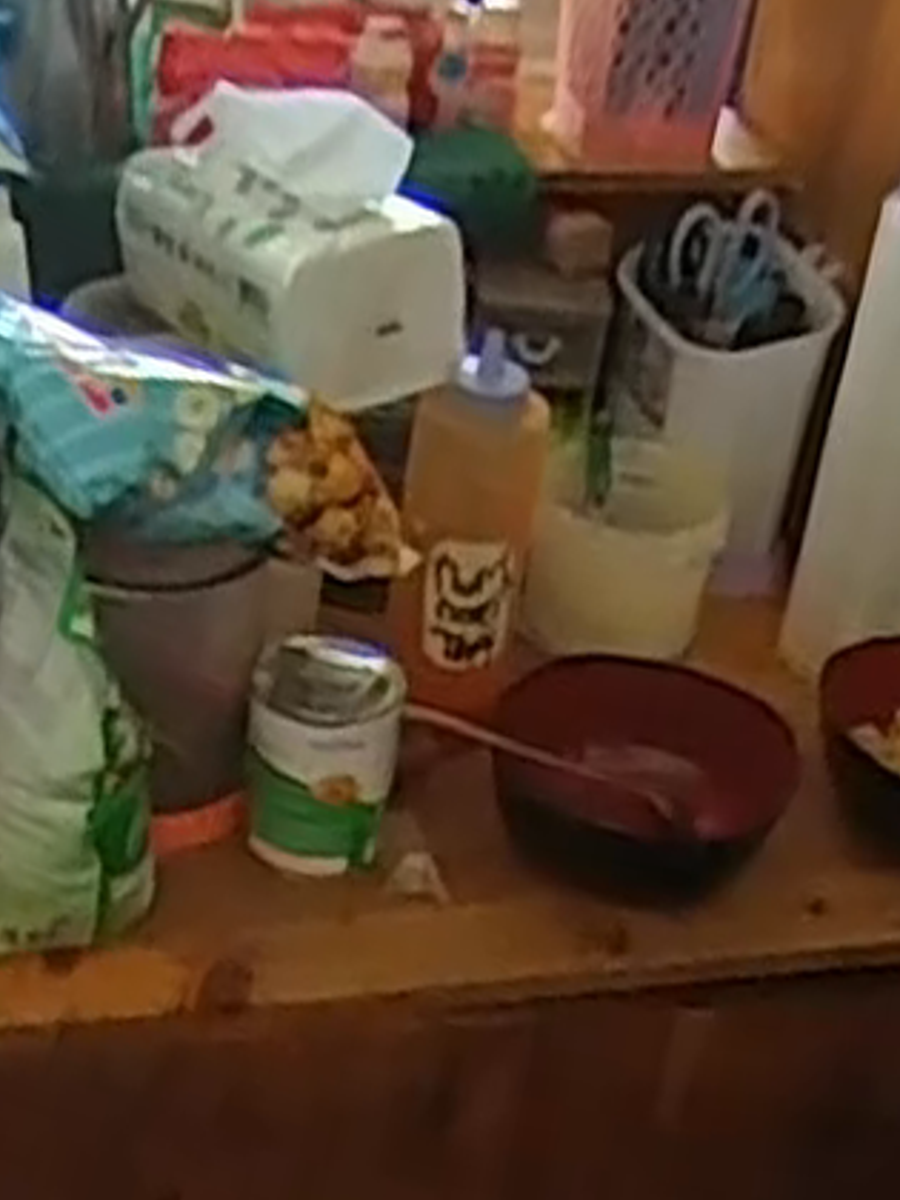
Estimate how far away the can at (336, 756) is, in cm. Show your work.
Edges: (339, 637), (302, 876)
Actual size ≈ 12.2 cm
Size in the image = √((339 − 302)² + (876 − 637)²) = 242 px
Focal length ≈ 1990 px
Distance from the camera = focal length × actual size / size in the image = 1990 × 12.2 / 242 = 100.3 cm
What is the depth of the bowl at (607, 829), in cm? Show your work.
Edges: (491, 773), (800, 773)
Actual size ≈ 16.1 cm
Size in the image = 800 − 491 = 309 px
Distance from the camera = focal length × actual size / size in the image = 1990 × 16.1 / 309 = 103.7 cm
